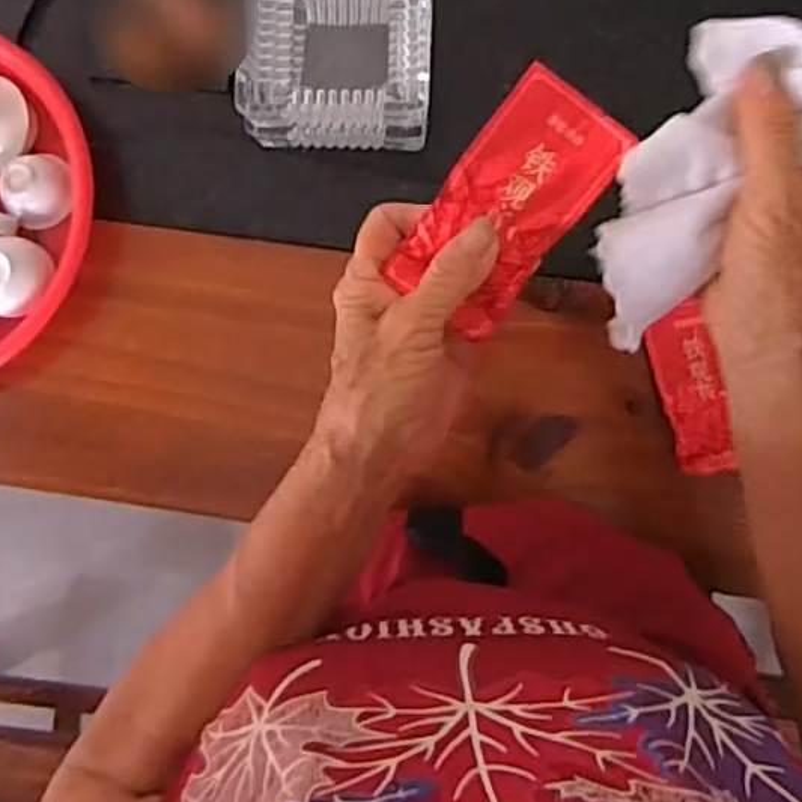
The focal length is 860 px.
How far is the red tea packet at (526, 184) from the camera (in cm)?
37.2
